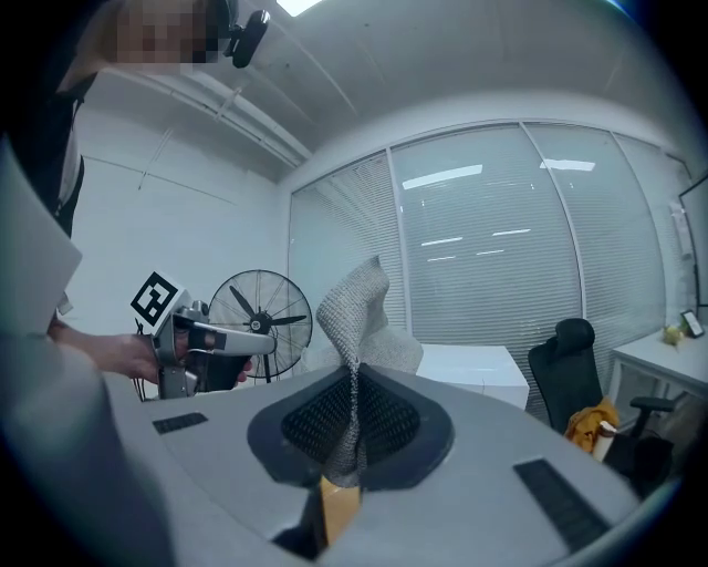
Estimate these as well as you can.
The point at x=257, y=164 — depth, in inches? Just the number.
59.0
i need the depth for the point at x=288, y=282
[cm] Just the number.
117.2
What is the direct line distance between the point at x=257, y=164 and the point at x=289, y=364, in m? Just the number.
2.080
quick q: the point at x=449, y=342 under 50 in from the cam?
Yes.
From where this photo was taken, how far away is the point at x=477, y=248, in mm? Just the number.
823
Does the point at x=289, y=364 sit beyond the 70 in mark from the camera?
No.
